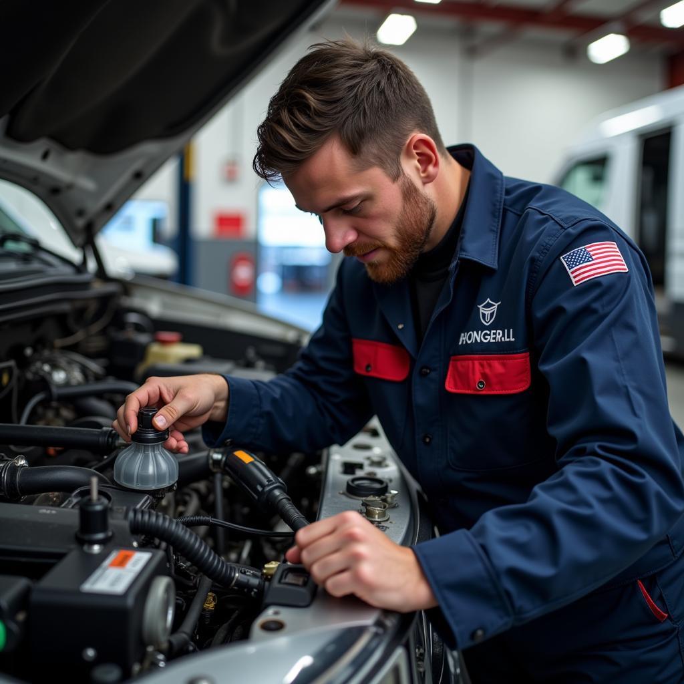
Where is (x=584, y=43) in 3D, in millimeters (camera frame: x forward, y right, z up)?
(9180, 3224, 3969)

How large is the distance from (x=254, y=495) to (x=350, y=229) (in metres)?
0.46

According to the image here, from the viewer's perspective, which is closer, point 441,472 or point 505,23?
point 441,472

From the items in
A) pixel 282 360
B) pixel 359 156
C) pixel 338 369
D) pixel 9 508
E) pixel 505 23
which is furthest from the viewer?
pixel 505 23

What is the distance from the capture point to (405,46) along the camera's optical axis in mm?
8883

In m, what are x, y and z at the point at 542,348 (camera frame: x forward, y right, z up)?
(1.05, 0.30, -0.01)

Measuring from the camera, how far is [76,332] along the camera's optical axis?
6.49ft

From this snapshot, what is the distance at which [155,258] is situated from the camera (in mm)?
4781

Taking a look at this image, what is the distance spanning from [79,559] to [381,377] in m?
0.68

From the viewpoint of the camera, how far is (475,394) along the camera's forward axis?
1129mm

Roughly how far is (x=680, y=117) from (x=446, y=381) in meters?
5.13

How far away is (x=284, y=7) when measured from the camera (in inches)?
60.8

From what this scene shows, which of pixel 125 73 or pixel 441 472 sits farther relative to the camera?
pixel 125 73

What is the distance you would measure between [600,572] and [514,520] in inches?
4.9

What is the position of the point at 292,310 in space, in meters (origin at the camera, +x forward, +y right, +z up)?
(9.12, -0.66, 0.42)

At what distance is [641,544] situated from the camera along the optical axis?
33.0 inches

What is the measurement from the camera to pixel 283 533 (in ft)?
3.28

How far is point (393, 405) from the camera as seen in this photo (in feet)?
4.18

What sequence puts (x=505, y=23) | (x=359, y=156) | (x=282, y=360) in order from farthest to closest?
(x=505, y=23) → (x=282, y=360) → (x=359, y=156)

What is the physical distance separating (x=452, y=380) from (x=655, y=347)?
1.04 ft

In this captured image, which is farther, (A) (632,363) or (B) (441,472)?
(B) (441,472)

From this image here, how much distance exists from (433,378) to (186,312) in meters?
1.58

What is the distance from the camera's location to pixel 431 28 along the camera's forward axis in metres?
8.95
